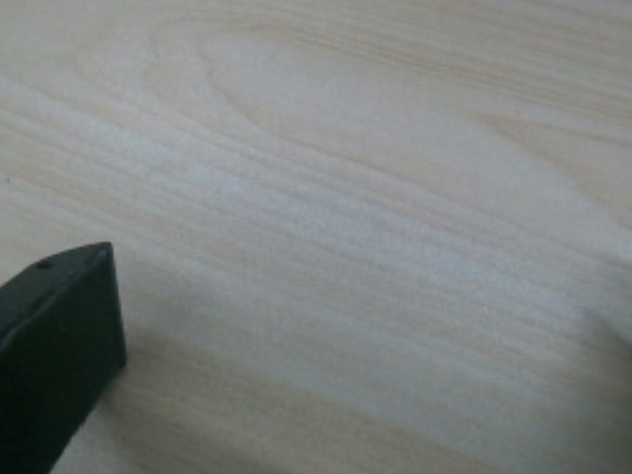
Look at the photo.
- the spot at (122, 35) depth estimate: 13.3 cm.
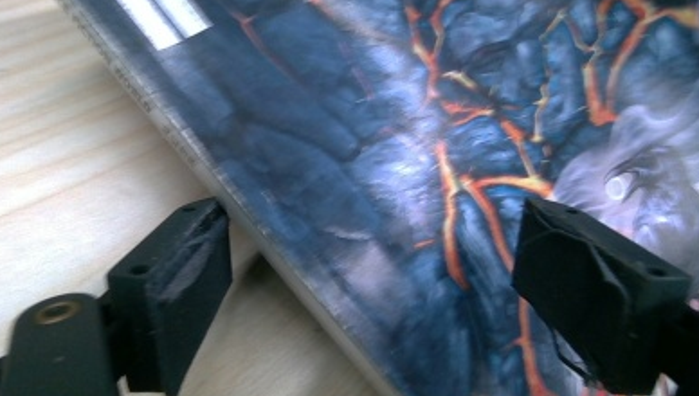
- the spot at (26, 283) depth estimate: 9.4 cm.
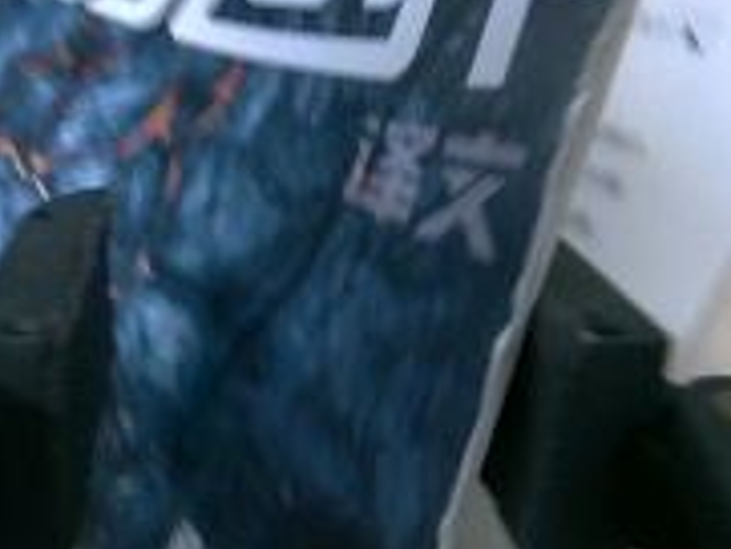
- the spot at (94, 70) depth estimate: 14.9 cm.
